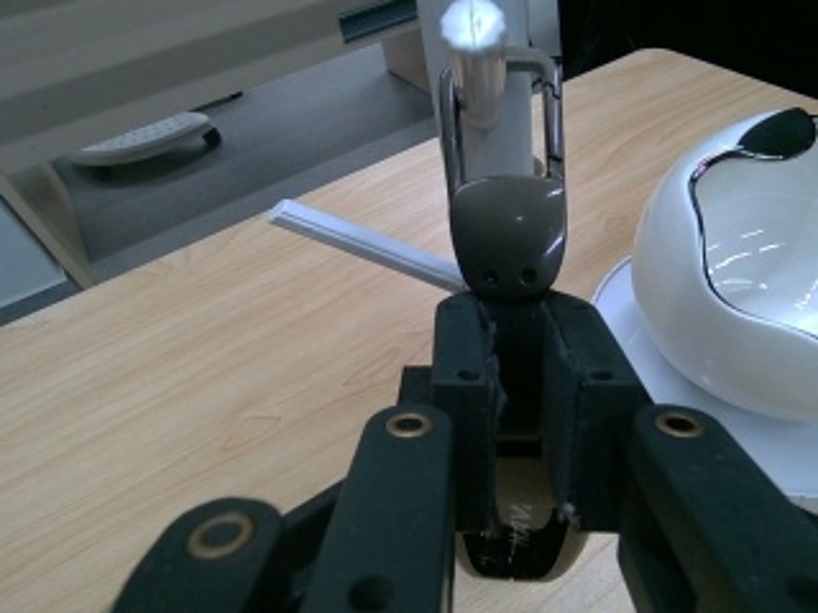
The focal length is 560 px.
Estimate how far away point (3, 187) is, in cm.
113.2
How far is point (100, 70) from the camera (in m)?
1.13
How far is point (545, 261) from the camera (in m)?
0.11
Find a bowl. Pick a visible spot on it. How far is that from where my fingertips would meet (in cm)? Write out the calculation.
Where the fingertips would meet: at (502, 343), depth ≈ 11.4 cm
Bowl: at (814, 287), depth ≈ 27.2 cm
Forward = object depth − fingertip depth = 27.2 − 11.4 = 15.8 cm
Right of the fingertips ≈ 16.7 cm
Down from the fingertips ≈ -1.7 cm
Straight-line distance = √(forward² + right² + down²) = √(15.8² + 16.7² + (-1.7)²) = 23.1 cm
